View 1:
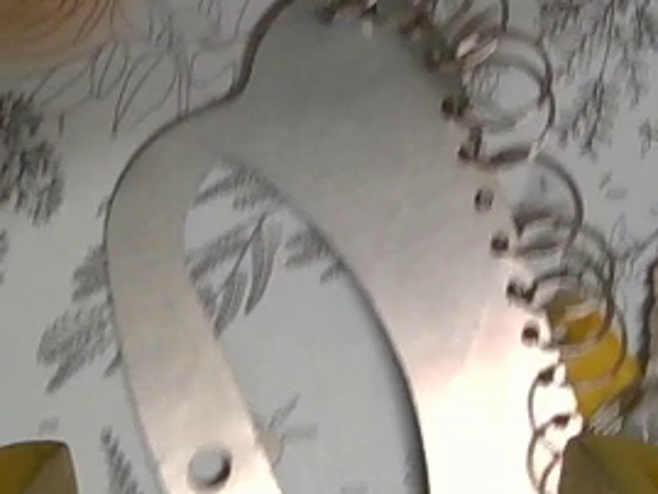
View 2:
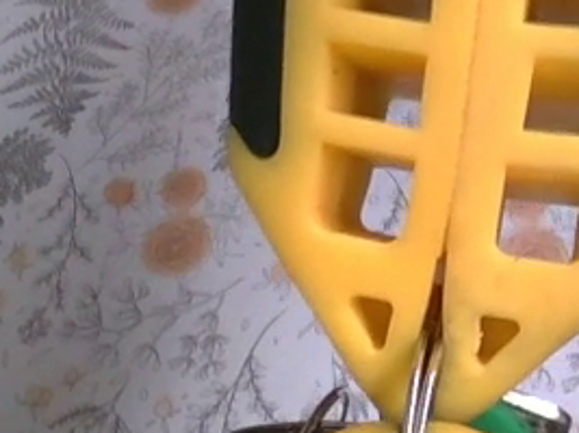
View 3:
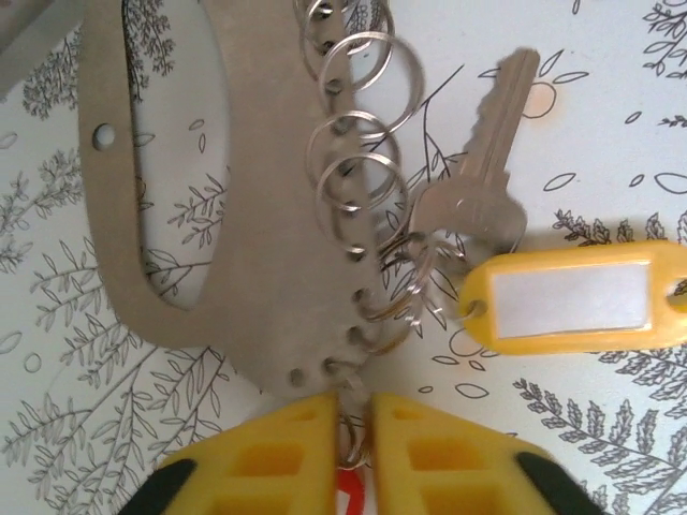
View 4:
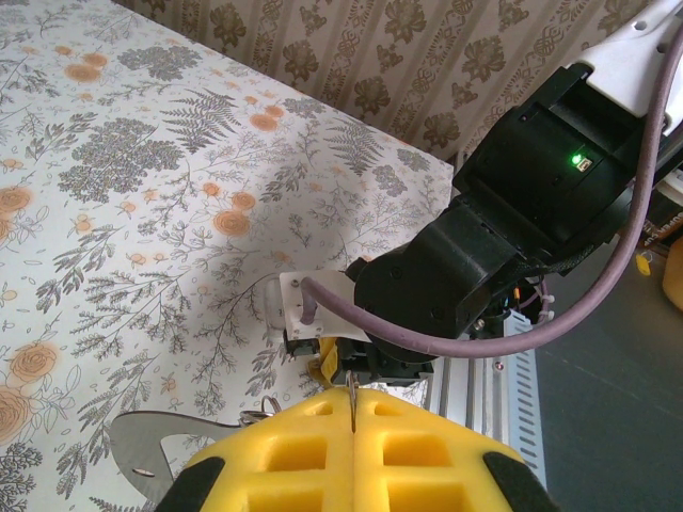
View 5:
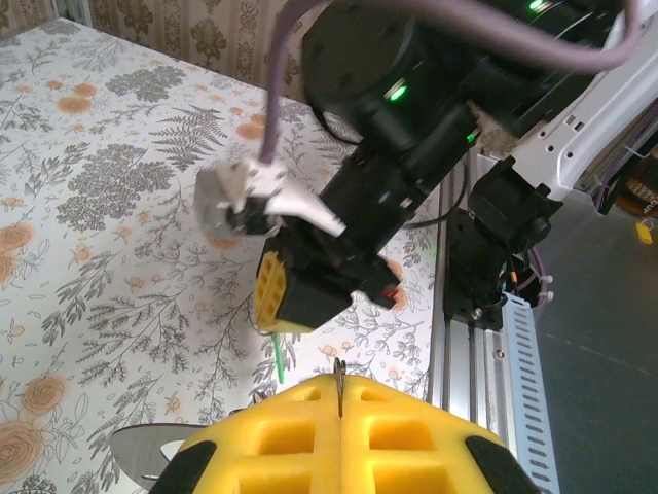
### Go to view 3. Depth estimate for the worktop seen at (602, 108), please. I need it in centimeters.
8.9 centimeters or so.

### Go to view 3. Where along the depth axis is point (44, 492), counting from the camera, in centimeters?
Its depth is about 12.3 centimeters.

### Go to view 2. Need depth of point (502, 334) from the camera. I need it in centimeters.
The camera is 9.2 centimeters from point (502, 334).

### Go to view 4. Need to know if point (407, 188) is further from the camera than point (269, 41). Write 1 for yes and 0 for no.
0

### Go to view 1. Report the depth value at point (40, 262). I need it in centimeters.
That's 16.8 centimeters.

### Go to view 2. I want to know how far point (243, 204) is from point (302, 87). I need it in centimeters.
That's roughly 41.9 centimeters.

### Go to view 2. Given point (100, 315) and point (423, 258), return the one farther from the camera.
Point (100, 315).

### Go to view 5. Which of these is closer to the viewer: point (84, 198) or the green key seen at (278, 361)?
I'd say the green key seen at (278, 361).

